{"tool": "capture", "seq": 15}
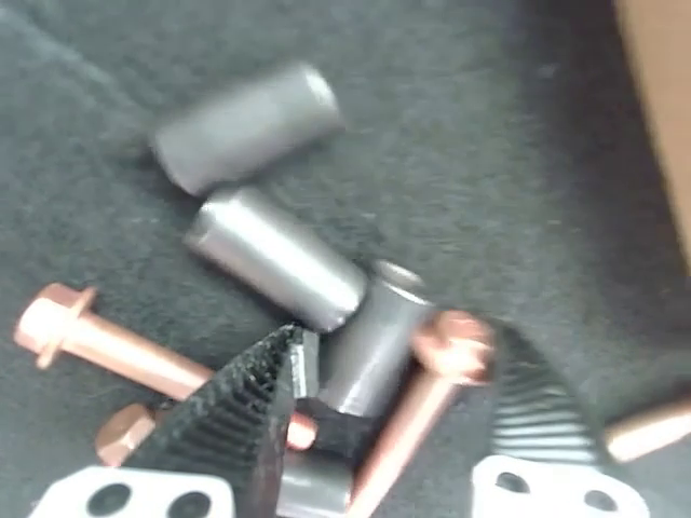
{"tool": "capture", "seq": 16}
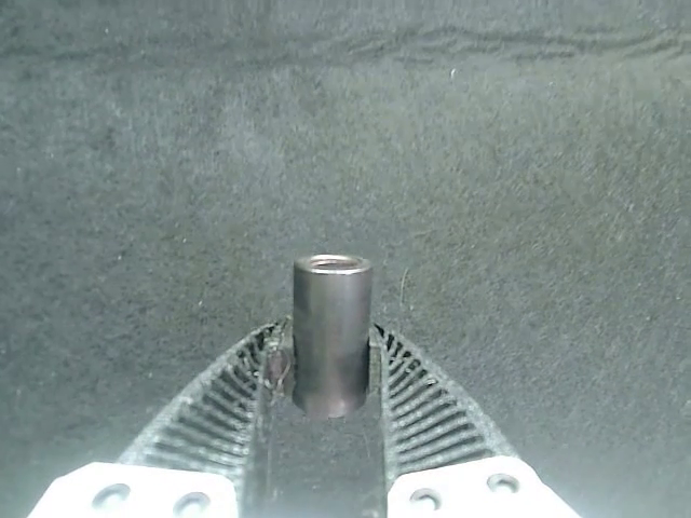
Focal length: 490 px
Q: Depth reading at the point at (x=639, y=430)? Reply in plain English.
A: It's roughly 18.4 centimetres from the lens.
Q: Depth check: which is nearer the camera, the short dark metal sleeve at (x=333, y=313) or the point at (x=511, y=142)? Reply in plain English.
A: The short dark metal sleeve at (x=333, y=313) is nearer the lens.
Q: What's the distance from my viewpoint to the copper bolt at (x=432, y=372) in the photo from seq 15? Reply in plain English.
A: Somewhere near 11.9 centimetres.
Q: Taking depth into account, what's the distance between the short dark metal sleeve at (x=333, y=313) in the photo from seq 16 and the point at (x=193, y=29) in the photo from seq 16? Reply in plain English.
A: Around 11.9 centimetres, point to point.
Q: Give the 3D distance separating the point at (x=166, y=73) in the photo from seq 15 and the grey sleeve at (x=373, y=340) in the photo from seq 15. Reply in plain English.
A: Estimated: 7.5 centimetres.
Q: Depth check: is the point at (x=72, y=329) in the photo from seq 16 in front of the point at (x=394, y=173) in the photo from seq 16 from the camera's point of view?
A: Yes
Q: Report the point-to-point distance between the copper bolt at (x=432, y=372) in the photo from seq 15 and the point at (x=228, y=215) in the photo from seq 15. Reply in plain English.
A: Somewhere around 6.1 centimetres.
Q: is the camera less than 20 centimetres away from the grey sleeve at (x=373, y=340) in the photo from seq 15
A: Yes
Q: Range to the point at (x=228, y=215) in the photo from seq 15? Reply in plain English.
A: About 10.6 centimetres.
